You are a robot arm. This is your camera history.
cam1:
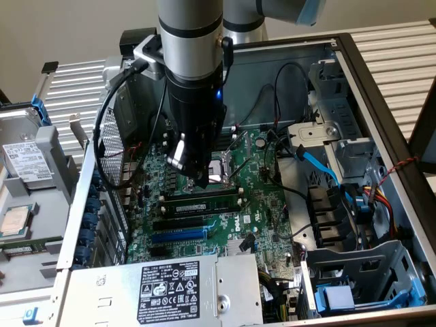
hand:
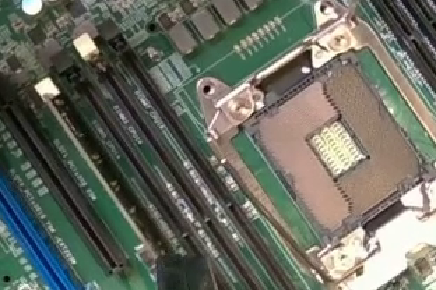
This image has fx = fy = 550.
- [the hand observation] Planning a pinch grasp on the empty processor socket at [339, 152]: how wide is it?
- 4.8 cm
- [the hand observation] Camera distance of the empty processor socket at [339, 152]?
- 21.4 cm
